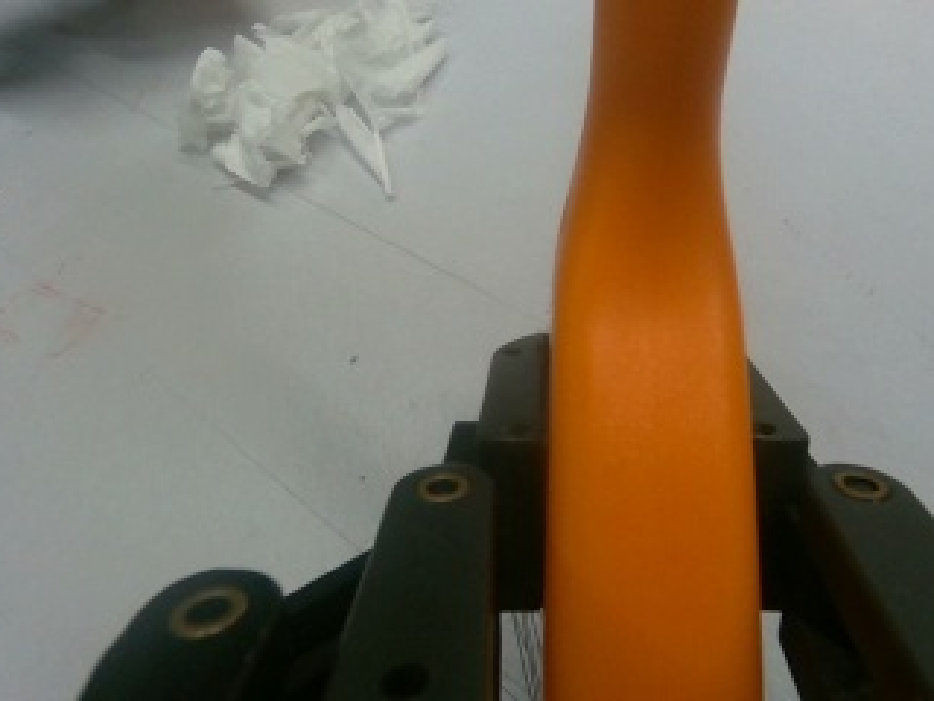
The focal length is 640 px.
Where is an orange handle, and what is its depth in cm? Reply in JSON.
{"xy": [649, 547], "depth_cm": 6.7}
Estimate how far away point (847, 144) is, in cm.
25.8
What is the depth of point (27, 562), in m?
0.184
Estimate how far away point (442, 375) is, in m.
0.210
